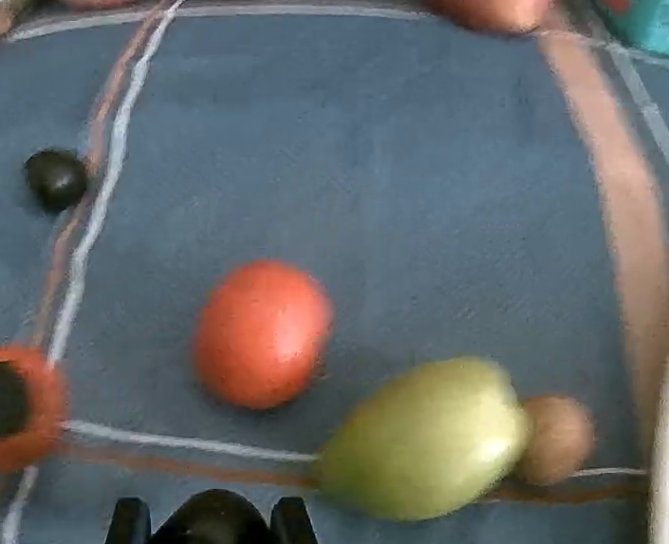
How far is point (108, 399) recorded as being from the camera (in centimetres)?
16.5

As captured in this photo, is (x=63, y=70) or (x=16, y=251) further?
(x=63, y=70)

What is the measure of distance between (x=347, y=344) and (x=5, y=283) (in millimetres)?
124

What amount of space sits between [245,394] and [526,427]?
0.07 metres

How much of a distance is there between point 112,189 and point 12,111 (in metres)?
0.09

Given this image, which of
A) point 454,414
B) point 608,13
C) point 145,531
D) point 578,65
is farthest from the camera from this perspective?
point 608,13

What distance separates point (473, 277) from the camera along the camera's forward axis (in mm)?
191

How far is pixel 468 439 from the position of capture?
0.431 feet

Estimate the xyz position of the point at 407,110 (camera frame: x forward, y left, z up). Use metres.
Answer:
(0.234, -0.032, 0.066)

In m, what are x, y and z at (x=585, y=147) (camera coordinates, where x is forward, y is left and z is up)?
(0.225, -0.106, 0.054)

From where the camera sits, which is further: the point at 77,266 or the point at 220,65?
the point at 220,65

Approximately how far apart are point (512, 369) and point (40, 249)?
16.9cm

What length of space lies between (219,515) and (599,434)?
0.395 feet

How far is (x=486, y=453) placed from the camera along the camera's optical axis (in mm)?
132

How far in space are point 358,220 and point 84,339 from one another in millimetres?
101

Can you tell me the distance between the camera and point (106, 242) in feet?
0.65

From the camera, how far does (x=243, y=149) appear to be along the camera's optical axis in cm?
22.0

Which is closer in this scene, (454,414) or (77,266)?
(454,414)

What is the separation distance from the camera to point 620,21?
0.957ft

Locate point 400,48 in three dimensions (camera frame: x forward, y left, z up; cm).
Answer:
(25.9, -3.5, 10.4)

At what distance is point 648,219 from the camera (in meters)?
0.20

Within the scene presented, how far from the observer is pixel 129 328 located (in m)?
0.18

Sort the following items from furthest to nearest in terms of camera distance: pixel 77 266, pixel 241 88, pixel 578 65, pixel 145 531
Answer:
pixel 578 65 > pixel 241 88 > pixel 77 266 > pixel 145 531
